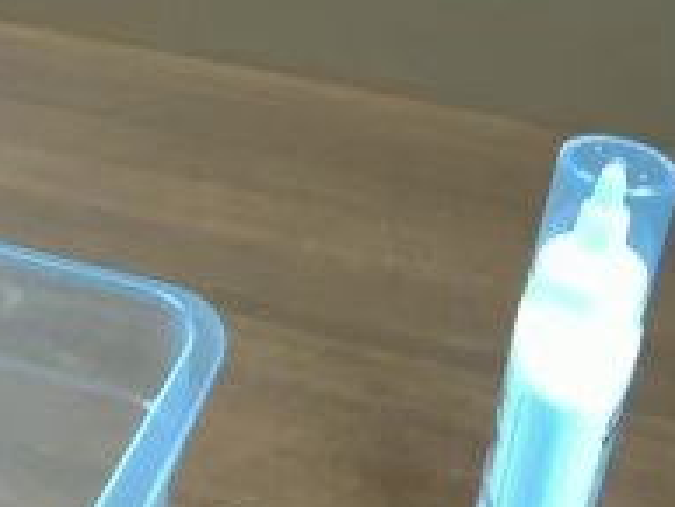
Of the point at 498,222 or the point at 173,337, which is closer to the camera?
the point at 173,337

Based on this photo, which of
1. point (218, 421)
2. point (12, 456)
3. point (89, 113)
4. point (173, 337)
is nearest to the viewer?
point (173, 337)

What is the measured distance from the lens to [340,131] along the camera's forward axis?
1.904ft

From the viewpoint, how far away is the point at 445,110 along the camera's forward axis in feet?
2.02

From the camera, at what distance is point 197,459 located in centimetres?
37.1

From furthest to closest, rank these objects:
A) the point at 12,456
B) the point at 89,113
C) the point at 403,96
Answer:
the point at 403,96 → the point at 89,113 → the point at 12,456

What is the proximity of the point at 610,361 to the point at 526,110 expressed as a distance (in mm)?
353

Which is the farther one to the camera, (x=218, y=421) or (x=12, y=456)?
(x=218, y=421)

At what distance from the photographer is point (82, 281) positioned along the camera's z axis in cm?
27.2

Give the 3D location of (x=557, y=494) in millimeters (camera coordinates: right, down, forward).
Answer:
(54, 59, 290)

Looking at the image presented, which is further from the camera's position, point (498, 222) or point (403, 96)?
point (403, 96)

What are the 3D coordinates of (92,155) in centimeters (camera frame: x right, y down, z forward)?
(-11.5, -4.6, 52.9)

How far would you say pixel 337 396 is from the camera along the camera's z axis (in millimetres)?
404

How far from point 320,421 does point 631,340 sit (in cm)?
14.0

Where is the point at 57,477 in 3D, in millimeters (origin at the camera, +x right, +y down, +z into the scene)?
(-86, 67, 355)

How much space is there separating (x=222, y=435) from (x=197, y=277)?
8.9cm

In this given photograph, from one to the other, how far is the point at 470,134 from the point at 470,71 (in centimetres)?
3.7

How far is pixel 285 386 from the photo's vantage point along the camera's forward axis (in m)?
0.41

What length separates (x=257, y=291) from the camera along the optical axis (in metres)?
0.45

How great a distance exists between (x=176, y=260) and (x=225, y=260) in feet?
0.07

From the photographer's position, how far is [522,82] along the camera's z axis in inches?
23.71

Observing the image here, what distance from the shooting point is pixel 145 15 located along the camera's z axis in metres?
0.63

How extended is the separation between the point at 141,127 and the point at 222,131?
1.58 inches
